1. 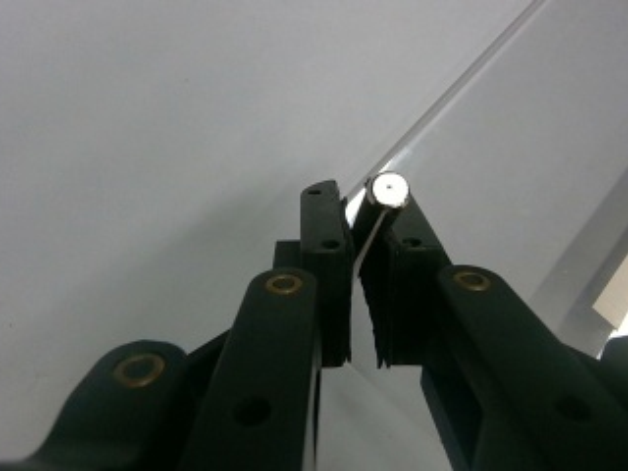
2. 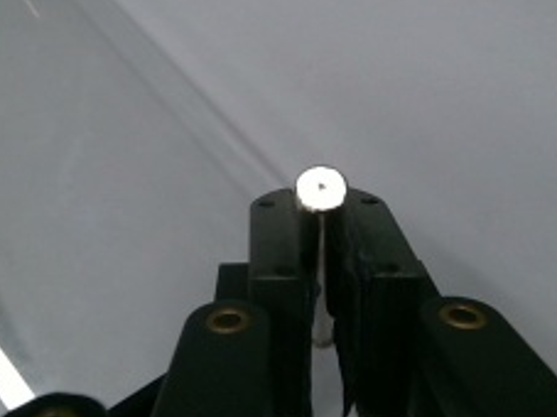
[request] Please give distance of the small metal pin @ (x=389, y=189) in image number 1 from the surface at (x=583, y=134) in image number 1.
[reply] approximately 13.0 centimeters
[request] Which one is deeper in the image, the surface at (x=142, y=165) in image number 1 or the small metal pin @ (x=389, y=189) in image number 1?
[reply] the surface at (x=142, y=165) in image number 1
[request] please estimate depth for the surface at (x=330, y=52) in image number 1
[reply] approximately 14.3 centimeters
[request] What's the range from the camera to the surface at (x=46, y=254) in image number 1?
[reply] approximately 11.2 centimeters
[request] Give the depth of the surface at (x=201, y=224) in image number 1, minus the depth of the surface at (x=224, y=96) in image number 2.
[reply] -4.5 centimeters
